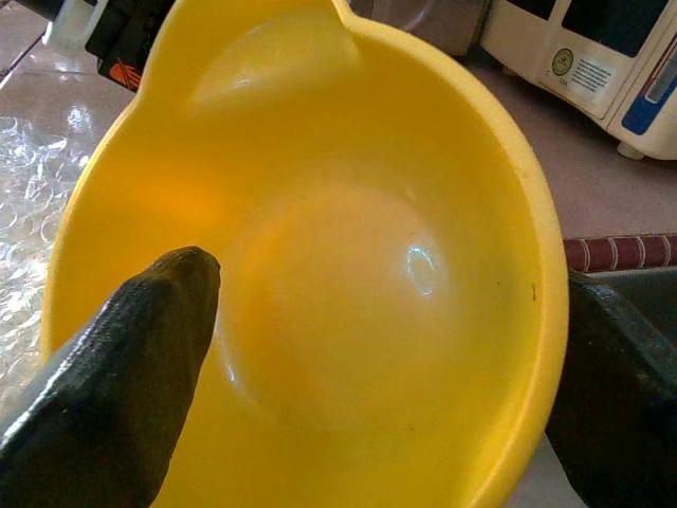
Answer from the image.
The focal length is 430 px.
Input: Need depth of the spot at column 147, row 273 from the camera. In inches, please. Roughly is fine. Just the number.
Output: 3
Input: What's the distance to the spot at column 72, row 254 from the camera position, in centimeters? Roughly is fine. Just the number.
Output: 11
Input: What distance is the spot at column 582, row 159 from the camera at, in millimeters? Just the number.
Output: 302
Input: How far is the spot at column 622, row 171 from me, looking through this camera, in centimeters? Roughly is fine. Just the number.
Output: 29
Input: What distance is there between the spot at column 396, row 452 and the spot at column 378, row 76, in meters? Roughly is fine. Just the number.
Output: 0.08
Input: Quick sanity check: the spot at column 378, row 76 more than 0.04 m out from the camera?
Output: Yes.
